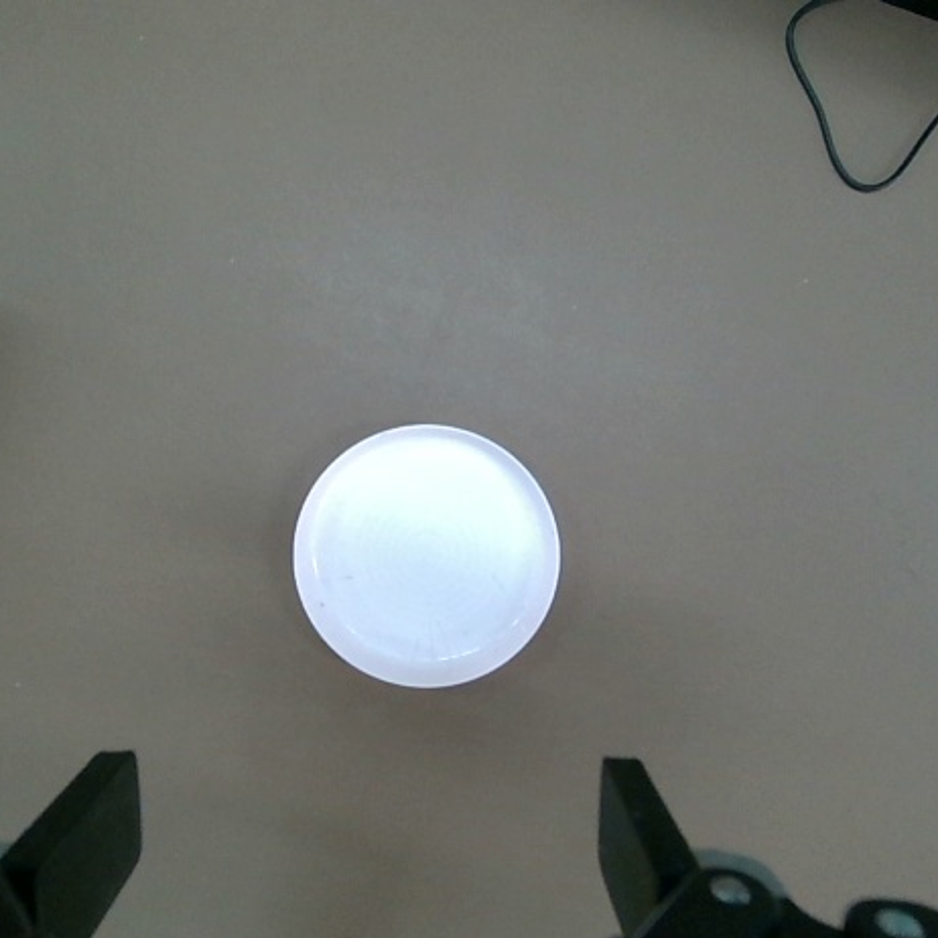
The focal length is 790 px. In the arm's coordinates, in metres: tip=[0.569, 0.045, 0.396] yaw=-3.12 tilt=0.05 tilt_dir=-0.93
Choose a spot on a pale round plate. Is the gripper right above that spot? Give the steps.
Pale round plate: pixel (427, 539)
Where the gripper would land: (426, 534)
Gap right in the picture ≈ 0.001 m
Gap up in the picture ≈ -0.003 m
Picture right, in the arm's axes = (cos(yaw), sin(yaw)) = (cos(-3.12), sin(-3.12)) = (-1.000, -0.022)
Picture up, in the arm's axes = (-sin(yaw), cos(yaw)) = (0.022, -1.000)
Move = gap right × picture right + gap up × picture up = 0.001 × (-1.000, -0.022) + (-0.003) × (0.022, -1.000) = (-0.001, 0.003) m
Target = tip + move = (0.569, 0.045) + (-0.001, 0.003) = (0.568, 0.048) m
Length of the move = √((-0.001)² + 0.003²) = 0.003 m
Lined up (within 0.02 m)? 0.003 < 0.02, so yes
